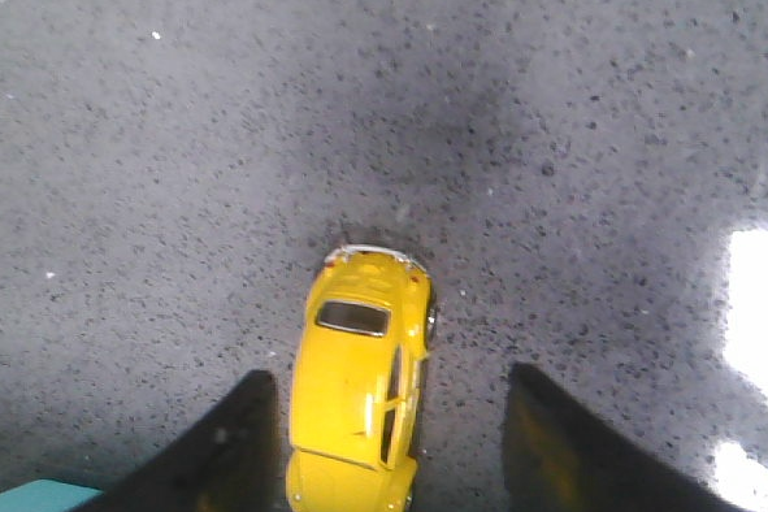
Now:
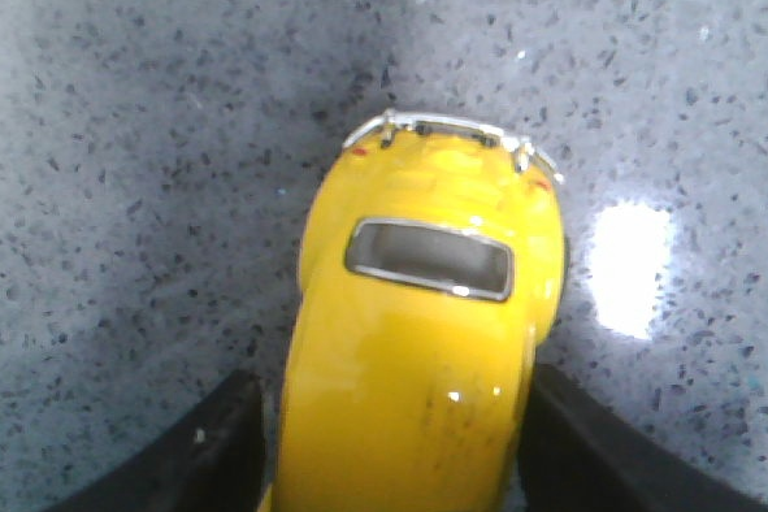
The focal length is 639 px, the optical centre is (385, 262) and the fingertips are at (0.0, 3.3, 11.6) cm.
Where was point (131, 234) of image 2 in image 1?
[230, 309]
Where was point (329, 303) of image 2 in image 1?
[309, 341]
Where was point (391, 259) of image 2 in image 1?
[336, 318]
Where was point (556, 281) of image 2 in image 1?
[421, 325]
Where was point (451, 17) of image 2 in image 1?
[369, 193]
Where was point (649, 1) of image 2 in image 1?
[462, 178]
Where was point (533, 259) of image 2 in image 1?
[405, 315]
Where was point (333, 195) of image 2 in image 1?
[317, 288]
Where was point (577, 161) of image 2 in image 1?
[437, 260]
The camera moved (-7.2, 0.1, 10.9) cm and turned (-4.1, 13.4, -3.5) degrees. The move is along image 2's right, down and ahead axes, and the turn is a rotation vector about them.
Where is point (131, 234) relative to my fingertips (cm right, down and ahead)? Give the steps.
Same point in image 1: (230, 309)
Lens distortion: small
Without the rotation = (230, 309) rotated by (4.1, -13.4, 3.5) degrees = (58, 250)
Disparity in x = 58 - 131 = -73 px
Pixels from centre = 58 - 385 = -327 px
Depth = (focal length * move right - pixels from centre * move ahead) / disparity = (639 * (-7.2) - (-327) * 10.9) / (-73) = (-4600.8 - (-3564.3)) / (-73) = -1036.5 / (-73) = 14.2 cm
Right of the camera = (x - centre x) * depth / focal length = (131 - 385) * 14.2 / 639 = -5.6 cm
Down from the camera = (y - centre y) * depth / focal length = (234 - 262) * 14.2 / 639 = -0.6 cm
Offset = (right, down, depth) - fingertips = (-5.6, -0.6, 14.2) - (0.0, 3.3, 11.6) = (-5.6, -3.9, 2.6) cm
Between the fingers? no
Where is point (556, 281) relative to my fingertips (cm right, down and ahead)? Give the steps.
Same point in image 1: (421, 325)
Lens distortion: small
Without the rotation = (421, 325) rotated by (4.1, -13.4, 3.5) degrees = (268, 277)
Disparity in x = 268 - 556 = -288 px
Pixels from centre = 268 - 385 = -117 px
Depth = (focal length * move right - pixels from centre * move ahead) / disparity = (639 * (-7.2) - (-117) * 10.9) / (-288) = (-4600.8 - (-1275.3)) / (-288) = -3325.5 / (-288) = 11.5 cm
Right of the camera = (x - centre x) * depth / focal length = (556 - 385) * 11.5 / 639 = 3.1 cm
Down from the camera = (y - centre y) * depth / focal length = (281 - 262) * 11.5 / 639 = 0.3 cm
Offset = (right, down, depth) - fingertips = (3.1, 0.3, 11.5) - (0.0, 3.3, 11.6) = (3.1, -3.0, -0.1) cm
Between the fingers? no
